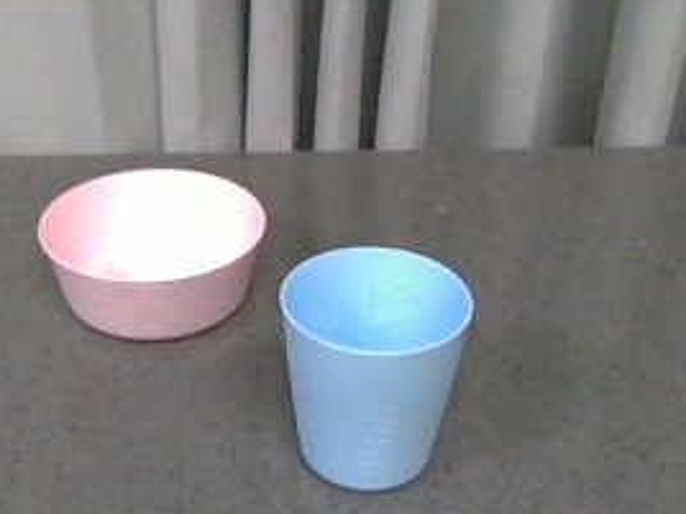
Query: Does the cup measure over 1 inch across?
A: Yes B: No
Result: A
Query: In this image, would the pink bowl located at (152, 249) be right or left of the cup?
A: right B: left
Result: B
